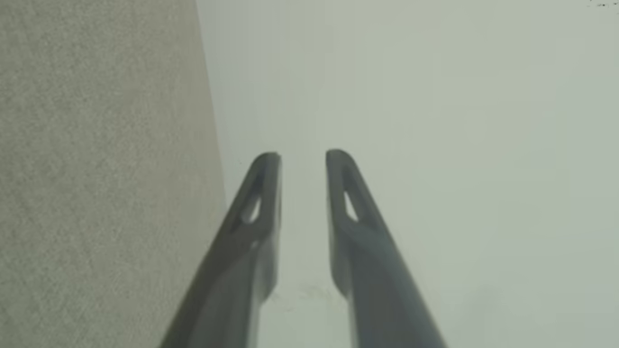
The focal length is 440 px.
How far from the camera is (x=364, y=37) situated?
0.606m

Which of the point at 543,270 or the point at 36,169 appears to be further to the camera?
the point at 543,270

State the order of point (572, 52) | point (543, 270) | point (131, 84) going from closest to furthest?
point (131, 84)
point (572, 52)
point (543, 270)

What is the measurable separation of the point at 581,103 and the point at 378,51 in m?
0.322

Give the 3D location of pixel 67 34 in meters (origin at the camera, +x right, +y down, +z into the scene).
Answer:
(-0.114, -0.065, 0.202)

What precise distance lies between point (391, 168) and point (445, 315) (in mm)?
413

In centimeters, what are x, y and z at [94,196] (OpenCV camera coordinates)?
(-11.3, 1.1, 23.4)

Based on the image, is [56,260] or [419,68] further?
[419,68]

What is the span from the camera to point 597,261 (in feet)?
2.757

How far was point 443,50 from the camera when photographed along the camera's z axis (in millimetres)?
614

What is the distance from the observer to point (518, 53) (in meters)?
0.611

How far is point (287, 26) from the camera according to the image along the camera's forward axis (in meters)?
0.600

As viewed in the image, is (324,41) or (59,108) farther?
(324,41)

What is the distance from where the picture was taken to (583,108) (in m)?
0.649

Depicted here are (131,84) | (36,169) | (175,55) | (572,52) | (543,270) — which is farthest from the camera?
(543,270)

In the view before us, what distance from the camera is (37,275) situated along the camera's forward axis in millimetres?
195

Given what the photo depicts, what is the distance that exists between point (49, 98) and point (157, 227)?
0.148m

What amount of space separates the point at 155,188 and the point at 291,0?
0.366 meters

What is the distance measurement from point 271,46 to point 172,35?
11.51 inches

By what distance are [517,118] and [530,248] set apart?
0.964 feet

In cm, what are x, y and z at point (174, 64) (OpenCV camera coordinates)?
(-10.8, -8.7, 34.7)

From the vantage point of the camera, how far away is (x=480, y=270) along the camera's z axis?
883 millimetres

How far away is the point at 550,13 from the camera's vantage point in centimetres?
57.2
